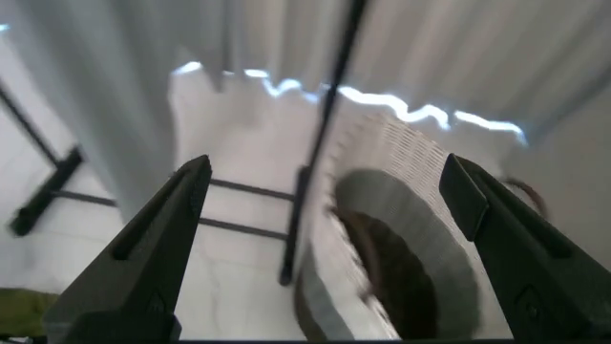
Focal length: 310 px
- The spot at pixel (276, 311) vs the spot at pixel (390, 70), which is nearer the lens?
= spot at pixel (276, 311)
- Is the spot at pixel (64, 188) farther from the camera than the spot at pixel (526, 132), or is it the other way around?
= spot at pixel (526, 132)
- From this vantage point, how far off is the spot at pixel (476, 318) in centimetres? Digits only.
= 57
